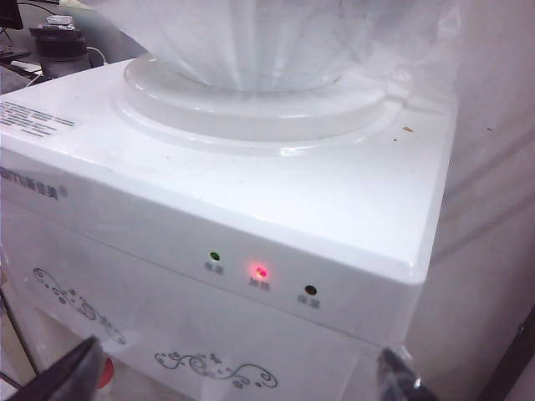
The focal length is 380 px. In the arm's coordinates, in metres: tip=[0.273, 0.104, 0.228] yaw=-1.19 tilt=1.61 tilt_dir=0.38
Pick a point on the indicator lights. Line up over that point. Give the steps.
Indicator lights: pixel (261, 272)
Going straight down, the gripper lands at: (238, 390)
Gap right in the image ≈ 0.003 m
Gap up in the image ≈ 0.068 m
Image right, in the arm's axes = (cos(yaw), sin(yaw)) = (cos(-1.19), sin(-1.19)) = (0.372, -0.928)
Image up, in the arm's axes = (-sin(yaw), cos(yaw)) = (0.928, 0.372)
Move = gap right × image right + gap up × image up = 0.003 × (0.372, -0.928) + 0.068 × (0.928, 0.372) = (0.064, 0.023) m
New position = tip + move = (0.273, 0.104) + (0.064, 0.023) = (0.337, 0.127) m
Length of the move = √(0.064² + 0.023²) = 0.068 m
Lined up before the move (within 0.02 m)? 0.068 ≥ 0.02, so no
